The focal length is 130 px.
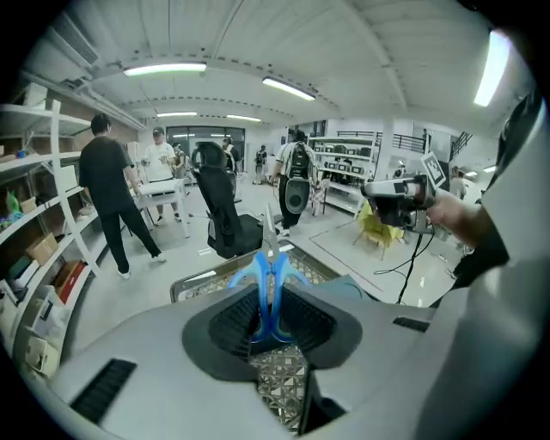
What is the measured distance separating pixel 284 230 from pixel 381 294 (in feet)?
5.227

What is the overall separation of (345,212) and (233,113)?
14.733ft

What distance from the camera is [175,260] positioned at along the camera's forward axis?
1.312 metres

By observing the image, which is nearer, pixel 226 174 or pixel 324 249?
pixel 226 174

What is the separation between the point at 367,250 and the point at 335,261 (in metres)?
0.711

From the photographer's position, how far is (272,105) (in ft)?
10.497

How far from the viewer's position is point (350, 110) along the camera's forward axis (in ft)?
8.686

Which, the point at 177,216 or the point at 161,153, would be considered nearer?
the point at 161,153

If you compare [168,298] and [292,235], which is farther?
[292,235]

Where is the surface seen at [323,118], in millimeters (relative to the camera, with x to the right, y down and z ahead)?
(1768, -3526, 3612)

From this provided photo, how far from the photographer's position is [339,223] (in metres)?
2.517

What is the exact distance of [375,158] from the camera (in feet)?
7.951

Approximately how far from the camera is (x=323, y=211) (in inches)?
114.53

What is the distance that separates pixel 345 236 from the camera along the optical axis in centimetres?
209.7

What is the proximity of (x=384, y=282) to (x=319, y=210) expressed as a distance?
2.064 metres

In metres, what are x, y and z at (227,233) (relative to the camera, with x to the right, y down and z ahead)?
(-0.320, 0.093, 0.894)

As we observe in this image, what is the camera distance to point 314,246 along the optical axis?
6.066 ft
